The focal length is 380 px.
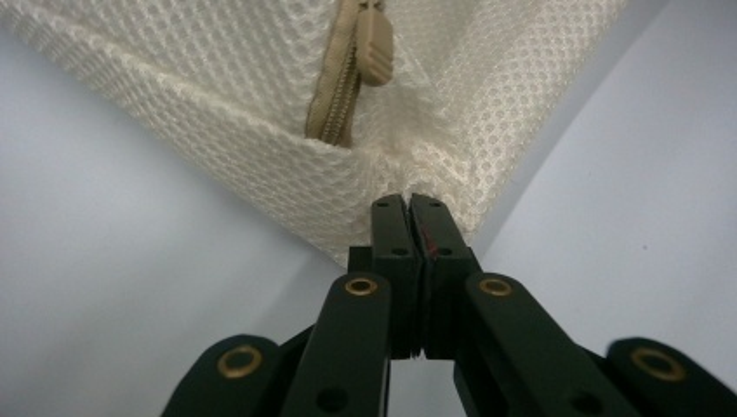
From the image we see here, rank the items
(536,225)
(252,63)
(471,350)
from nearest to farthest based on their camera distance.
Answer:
(471,350), (252,63), (536,225)

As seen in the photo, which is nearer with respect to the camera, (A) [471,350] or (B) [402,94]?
(A) [471,350]

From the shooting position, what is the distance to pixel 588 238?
136mm

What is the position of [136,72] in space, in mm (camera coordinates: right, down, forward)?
(-68, -40, 110)

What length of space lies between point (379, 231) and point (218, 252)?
0.069 meters

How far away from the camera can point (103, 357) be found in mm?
116

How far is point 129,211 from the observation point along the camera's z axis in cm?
13.0

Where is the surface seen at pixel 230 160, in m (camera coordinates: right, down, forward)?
(-0.043, -0.015, 0.118)

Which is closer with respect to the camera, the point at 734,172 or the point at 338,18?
the point at 338,18

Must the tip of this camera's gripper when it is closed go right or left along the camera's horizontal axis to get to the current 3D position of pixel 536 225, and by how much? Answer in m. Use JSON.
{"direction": "right", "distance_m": 0.051}

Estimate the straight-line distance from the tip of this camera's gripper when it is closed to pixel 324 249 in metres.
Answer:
0.024

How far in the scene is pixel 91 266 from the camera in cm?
12.4

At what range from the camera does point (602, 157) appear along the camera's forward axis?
146 mm

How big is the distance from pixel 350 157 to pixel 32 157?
0.119 metres

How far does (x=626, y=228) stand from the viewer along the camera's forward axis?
0.451 ft

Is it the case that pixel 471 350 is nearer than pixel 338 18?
Yes

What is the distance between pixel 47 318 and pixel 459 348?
0.128 metres

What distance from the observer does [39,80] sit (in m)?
0.143

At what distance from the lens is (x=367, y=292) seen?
0.224ft

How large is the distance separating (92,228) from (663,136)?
0.711 ft

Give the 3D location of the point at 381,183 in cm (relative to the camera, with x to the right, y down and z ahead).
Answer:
(0.4, -0.8, 11.4)

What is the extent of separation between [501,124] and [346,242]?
74 millimetres

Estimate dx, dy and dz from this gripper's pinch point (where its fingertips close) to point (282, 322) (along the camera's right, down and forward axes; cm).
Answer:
(-3.7, 2.9, 0.8)

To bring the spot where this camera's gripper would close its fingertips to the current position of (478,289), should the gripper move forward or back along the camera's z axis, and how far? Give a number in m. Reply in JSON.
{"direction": "back", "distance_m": 0.044}

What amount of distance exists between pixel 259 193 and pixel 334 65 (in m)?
0.046

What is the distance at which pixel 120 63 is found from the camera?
11.0cm

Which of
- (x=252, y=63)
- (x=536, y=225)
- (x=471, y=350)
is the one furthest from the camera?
(x=536, y=225)
